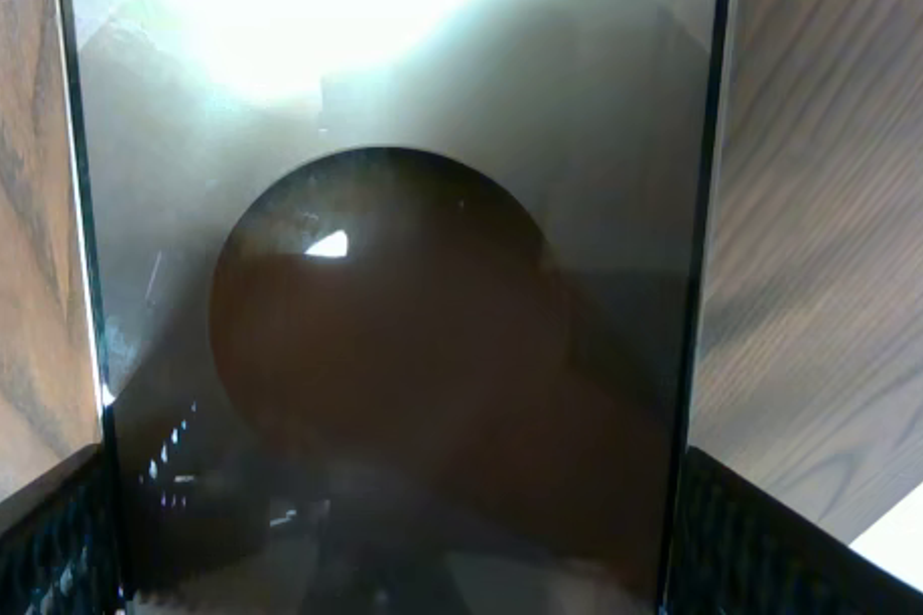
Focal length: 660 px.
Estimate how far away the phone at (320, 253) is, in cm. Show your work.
Actual size ~ 7.9 cm
Opposite edges: (83, 253), (704, 253)
Size in pixels = 704 - 83 = 621 px
Depth = focal length * actual size / size in pixels = 660 * 7.9 / 621 = 8.4 cm
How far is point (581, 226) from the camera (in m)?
0.084
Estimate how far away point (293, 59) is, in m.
0.079
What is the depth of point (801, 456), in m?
0.392
